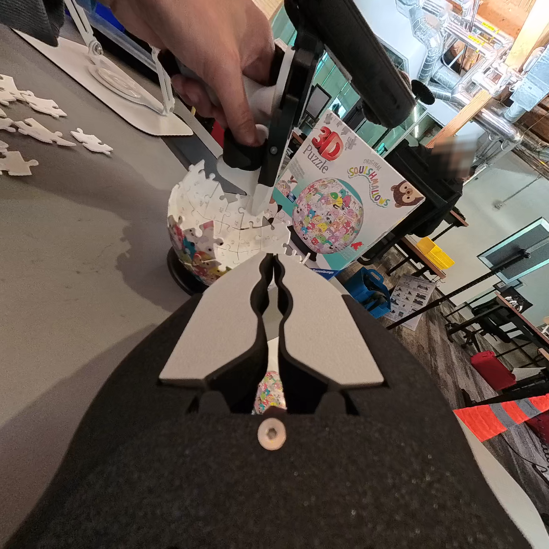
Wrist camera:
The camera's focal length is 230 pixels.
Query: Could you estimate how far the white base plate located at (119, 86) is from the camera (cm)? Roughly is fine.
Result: That's 38 centimeters.
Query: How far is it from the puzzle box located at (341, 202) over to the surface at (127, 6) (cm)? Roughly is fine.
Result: Roughly 29 centimeters.
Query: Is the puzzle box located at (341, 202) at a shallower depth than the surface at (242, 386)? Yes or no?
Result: No.
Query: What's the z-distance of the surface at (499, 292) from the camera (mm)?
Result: 3774 millimeters from the camera.
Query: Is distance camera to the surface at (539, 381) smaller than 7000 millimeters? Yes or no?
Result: Yes.
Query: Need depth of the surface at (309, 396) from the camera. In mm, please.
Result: Maybe 70 millimeters.
